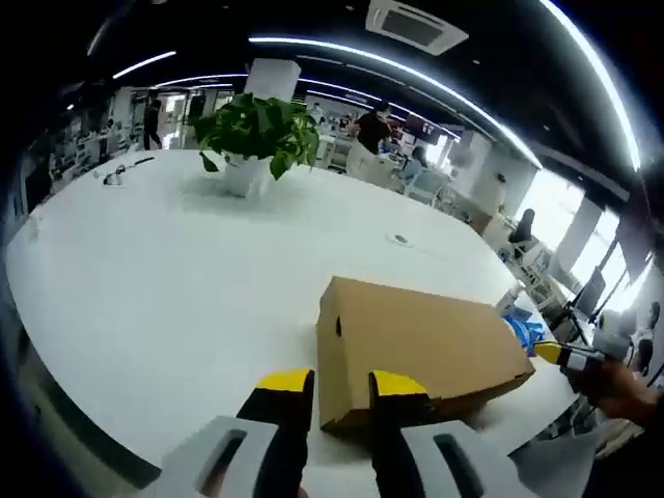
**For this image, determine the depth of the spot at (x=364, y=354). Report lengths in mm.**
approximately 179 mm

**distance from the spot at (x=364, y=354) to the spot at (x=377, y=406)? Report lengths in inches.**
approximately 4.3 in

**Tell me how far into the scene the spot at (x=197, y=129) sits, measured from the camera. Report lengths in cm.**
approximately 33.5 cm

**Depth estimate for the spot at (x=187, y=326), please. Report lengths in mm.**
approximately 226 mm

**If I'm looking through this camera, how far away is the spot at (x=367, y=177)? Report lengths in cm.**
approximately 282.5 cm

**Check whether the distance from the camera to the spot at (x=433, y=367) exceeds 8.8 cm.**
yes

